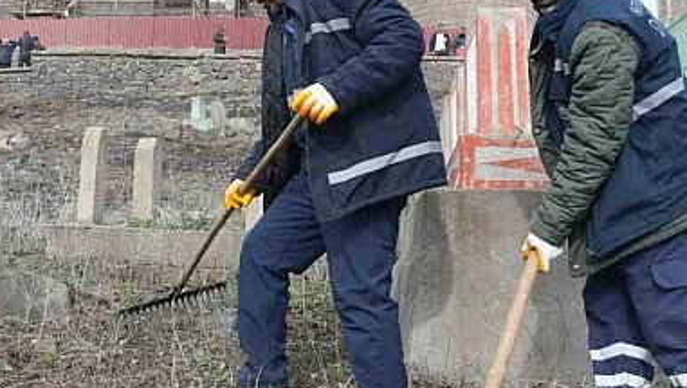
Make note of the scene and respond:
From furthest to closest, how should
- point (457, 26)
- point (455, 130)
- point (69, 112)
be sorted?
1. point (457, 26)
2. point (69, 112)
3. point (455, 130)

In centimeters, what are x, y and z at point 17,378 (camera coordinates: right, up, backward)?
(-122, -69, -331)

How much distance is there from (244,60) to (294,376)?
17720 millimetres

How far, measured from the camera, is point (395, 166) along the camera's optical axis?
279cm

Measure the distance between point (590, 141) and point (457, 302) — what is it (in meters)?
1.09

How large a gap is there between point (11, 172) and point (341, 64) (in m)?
9.90

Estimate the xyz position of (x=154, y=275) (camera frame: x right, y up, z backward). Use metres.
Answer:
(-1.01, -0.43, -4.75)

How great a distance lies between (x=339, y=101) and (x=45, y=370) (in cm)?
161

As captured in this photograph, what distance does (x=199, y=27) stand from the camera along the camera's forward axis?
25.0 meters

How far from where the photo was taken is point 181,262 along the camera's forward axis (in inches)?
194

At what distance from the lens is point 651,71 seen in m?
2.64

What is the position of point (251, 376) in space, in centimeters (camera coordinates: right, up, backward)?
(-31, -61, -303)

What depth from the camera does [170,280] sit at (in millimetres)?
4753

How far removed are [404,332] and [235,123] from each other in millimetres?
15051

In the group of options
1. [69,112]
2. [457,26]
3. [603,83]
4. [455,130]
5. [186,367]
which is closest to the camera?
[603,83]

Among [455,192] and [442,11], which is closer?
[455,192]

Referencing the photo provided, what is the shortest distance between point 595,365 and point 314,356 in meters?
1.17

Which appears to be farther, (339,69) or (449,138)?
(449,138)

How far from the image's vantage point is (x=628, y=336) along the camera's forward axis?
2.80 m

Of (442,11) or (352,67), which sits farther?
(442,11)

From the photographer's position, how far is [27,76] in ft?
65.3

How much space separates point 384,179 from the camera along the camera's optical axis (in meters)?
2.78

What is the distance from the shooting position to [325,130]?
2864 mm
